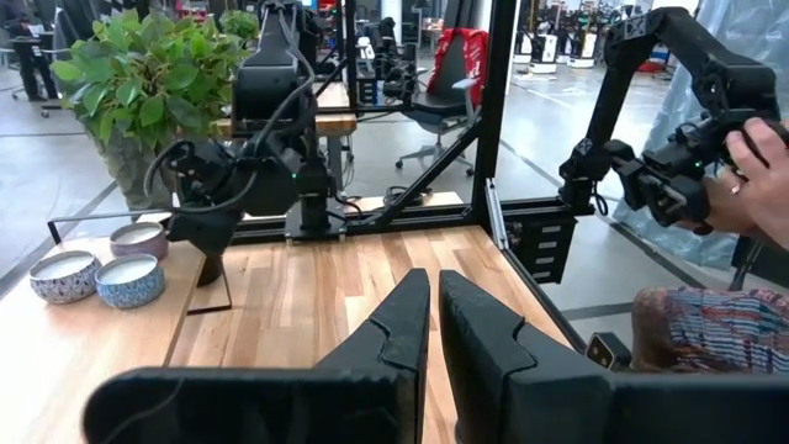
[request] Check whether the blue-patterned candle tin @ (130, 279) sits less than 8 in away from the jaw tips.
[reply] No.
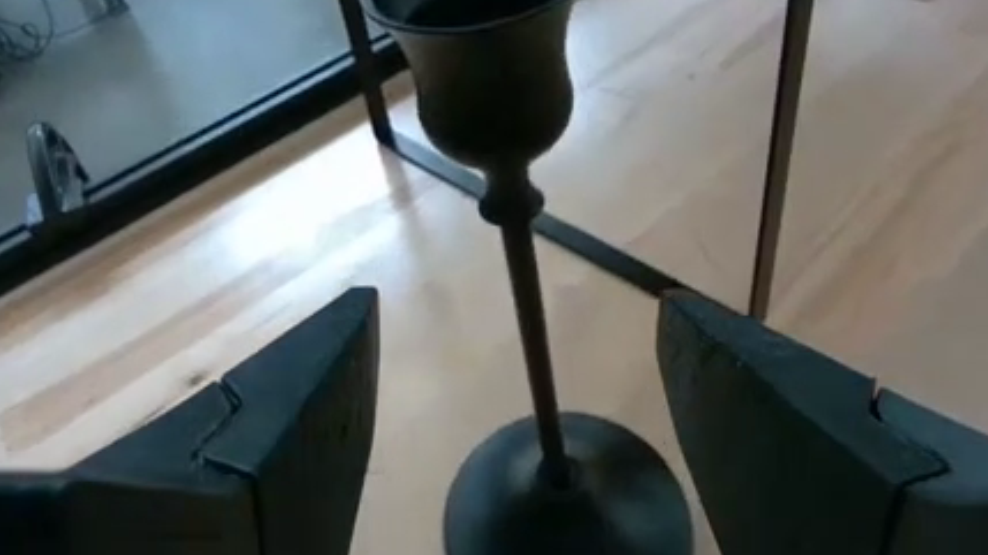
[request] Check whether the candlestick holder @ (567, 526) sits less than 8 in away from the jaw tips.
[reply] Yes.
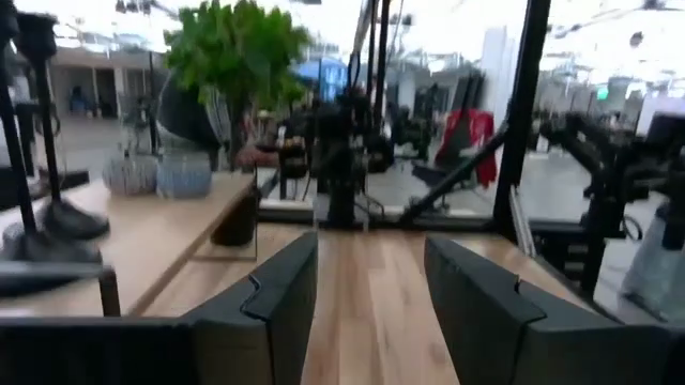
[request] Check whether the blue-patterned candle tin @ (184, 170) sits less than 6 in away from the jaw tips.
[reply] No.
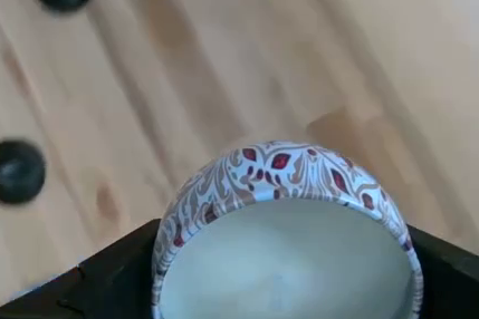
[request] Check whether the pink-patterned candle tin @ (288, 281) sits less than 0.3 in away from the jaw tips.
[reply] No.
